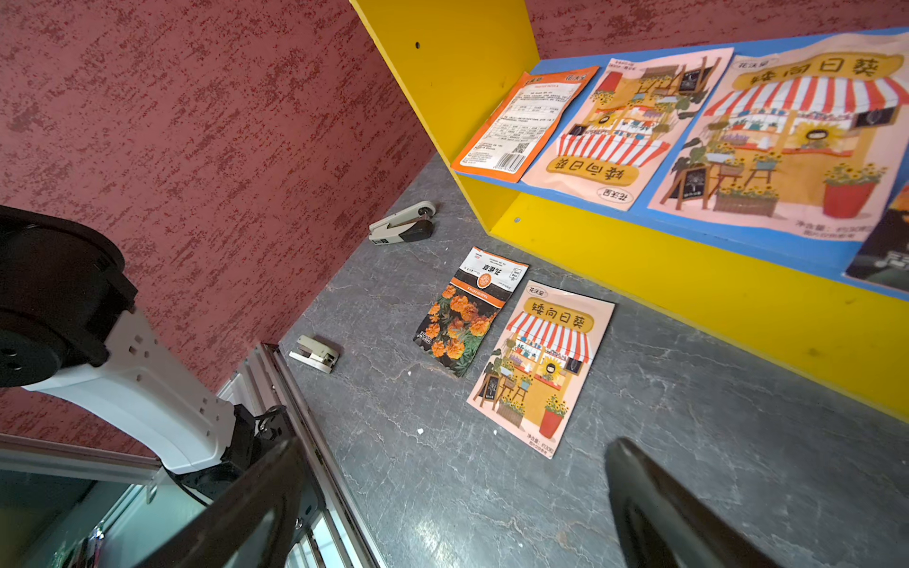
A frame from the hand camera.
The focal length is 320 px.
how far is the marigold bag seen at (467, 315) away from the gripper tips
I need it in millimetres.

369

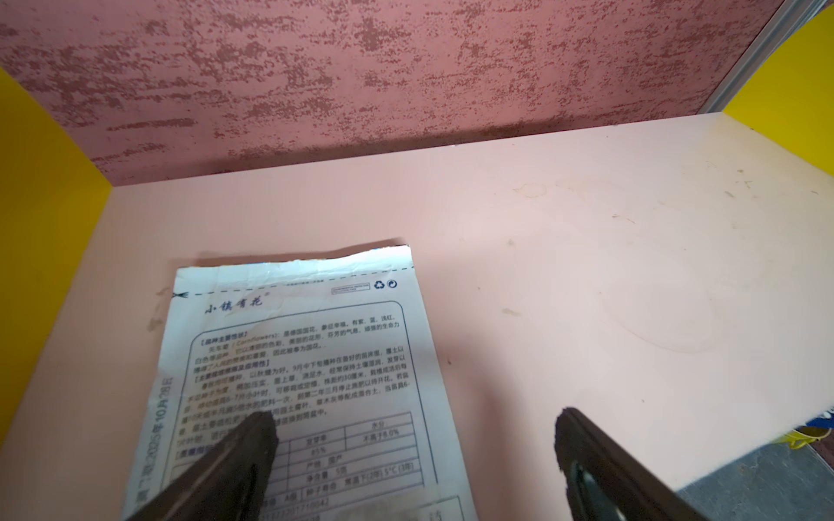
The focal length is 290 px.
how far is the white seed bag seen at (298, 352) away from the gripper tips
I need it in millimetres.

51

